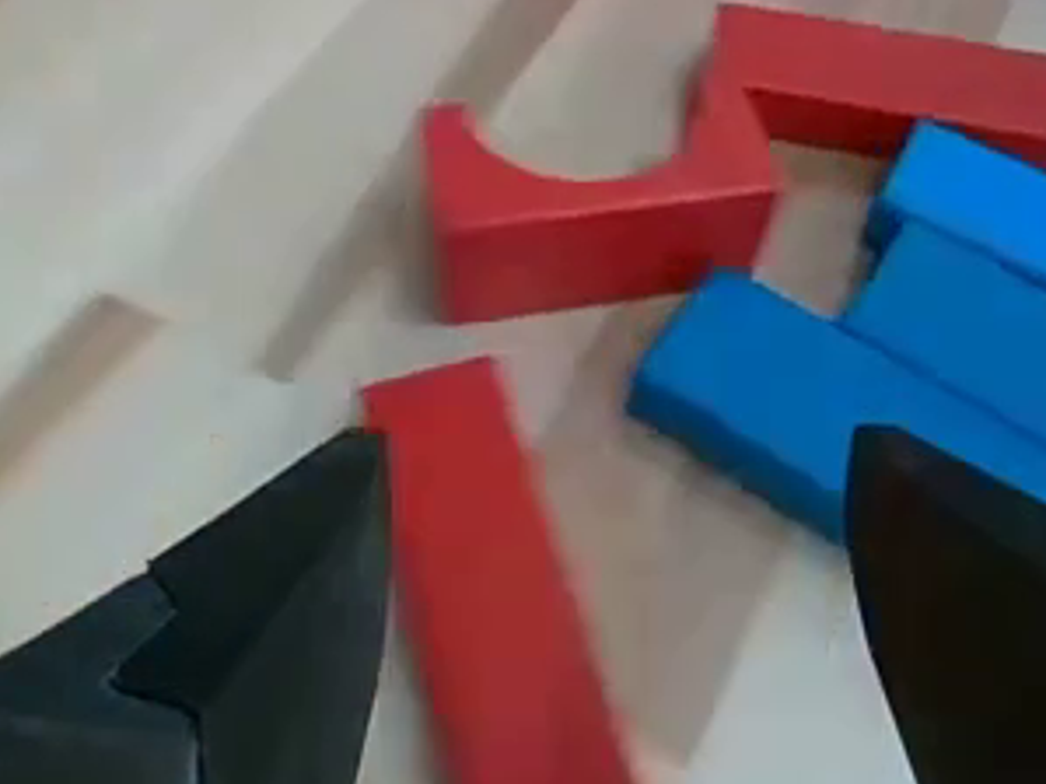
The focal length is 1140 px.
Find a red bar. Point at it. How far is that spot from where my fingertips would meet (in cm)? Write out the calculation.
Where the fingertips would meet: at (622, 481), depth ≈ 10.9 cm
Red bar: at (498, 603), depth ≈ 16.6 cm
Ahead = object depth - fingertip depth = 16.6 - 10.9 = 5.7 cm
Right of the fingertips ≈ -1.3 cm
Down from the fingertips ≈ 2.8 cm
Total distance = √(ahead² + right² + down²) = √(5.7² + (-1.3)² + 2.8²) = 6.5 cm
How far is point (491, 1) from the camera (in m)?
0.263
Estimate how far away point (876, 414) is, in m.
0.186
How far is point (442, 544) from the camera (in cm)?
17.2
